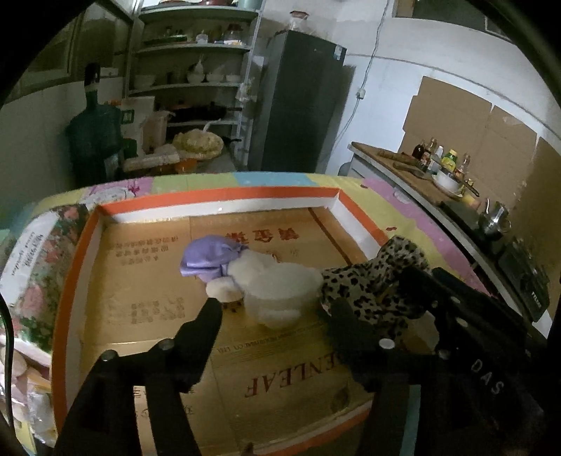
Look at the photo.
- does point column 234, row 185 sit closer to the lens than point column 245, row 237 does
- nope
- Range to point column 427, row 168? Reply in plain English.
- Around 102.7 cm.
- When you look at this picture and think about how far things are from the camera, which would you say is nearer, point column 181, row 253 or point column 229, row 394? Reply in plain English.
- That's point column 229, row 394.
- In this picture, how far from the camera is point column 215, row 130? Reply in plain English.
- It's 169.9 cm away.
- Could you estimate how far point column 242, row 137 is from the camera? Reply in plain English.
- About 186.6 cm.
